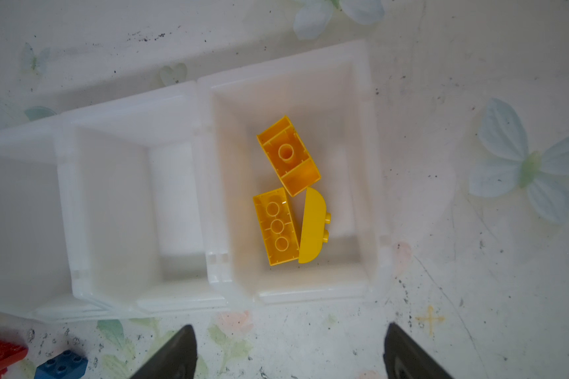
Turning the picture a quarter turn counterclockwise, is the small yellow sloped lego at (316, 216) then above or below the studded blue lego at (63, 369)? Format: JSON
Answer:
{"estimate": "above"}
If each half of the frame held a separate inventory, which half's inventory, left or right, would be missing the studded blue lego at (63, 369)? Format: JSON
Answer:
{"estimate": "right"}
